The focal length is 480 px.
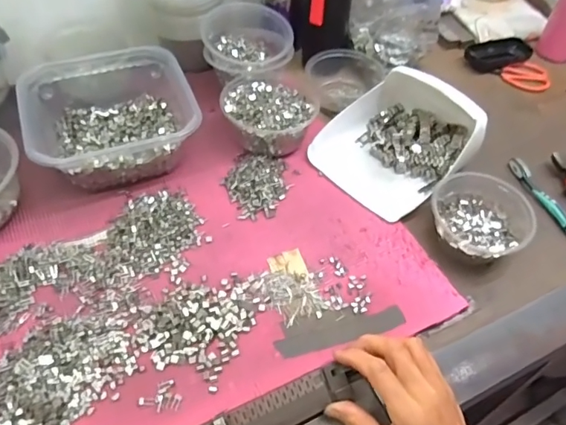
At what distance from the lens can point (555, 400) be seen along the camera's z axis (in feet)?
3.239

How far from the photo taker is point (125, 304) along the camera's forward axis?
0.458 metres

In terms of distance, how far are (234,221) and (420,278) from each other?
0.672 ft

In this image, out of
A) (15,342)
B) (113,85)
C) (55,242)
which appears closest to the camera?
(15,342)

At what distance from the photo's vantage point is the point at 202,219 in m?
0.523

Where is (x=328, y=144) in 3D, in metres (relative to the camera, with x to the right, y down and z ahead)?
(0.058, -0.086, 0.598)

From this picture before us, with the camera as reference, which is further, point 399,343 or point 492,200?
point 492,200

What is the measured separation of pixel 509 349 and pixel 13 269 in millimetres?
475

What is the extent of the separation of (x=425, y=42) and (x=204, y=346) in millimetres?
524

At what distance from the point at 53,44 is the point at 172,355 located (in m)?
0.460

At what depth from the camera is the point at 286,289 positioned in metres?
0.472

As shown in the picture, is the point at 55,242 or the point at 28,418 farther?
the point at 55,242

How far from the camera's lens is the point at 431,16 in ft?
2.161

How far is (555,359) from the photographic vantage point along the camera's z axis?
1.184 m

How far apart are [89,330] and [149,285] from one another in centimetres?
6.4

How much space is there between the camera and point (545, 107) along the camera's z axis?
27.69 inches

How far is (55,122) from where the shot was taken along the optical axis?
0.571 metres

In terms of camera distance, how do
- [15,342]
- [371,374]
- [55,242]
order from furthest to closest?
[55,242] → [15,342] → [371,374]

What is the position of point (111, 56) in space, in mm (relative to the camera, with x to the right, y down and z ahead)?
(-206, -189, 589)

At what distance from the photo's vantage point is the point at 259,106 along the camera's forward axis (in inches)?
22.02

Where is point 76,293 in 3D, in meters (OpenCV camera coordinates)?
(-0.192, 0.075, 0.463)

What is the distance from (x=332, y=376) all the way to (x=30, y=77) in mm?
445
